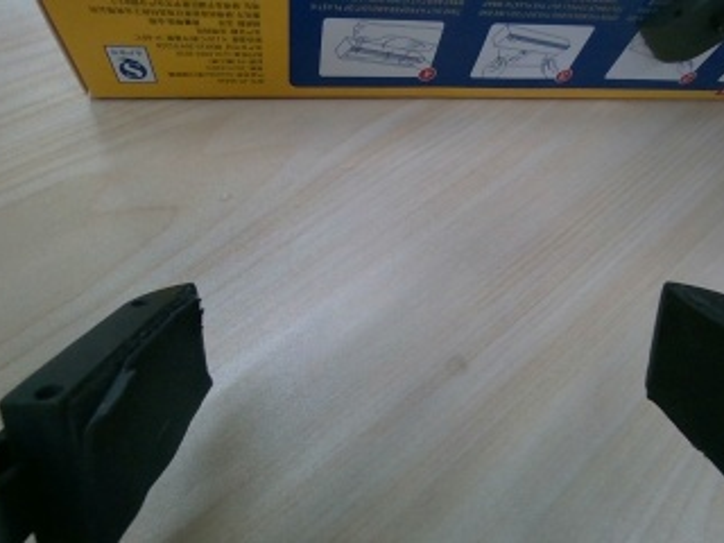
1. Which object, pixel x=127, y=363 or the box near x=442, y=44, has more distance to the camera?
The box near x=442, y=44
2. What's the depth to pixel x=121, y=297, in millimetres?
Around 133 millimetres
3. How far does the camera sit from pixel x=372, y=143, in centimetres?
Around 16.6 centimetres
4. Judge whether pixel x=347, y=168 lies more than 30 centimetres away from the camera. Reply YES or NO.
NO
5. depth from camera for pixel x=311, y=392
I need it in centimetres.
Around 12.9 centimetres
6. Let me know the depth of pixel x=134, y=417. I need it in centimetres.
Around 7.0 centimetres
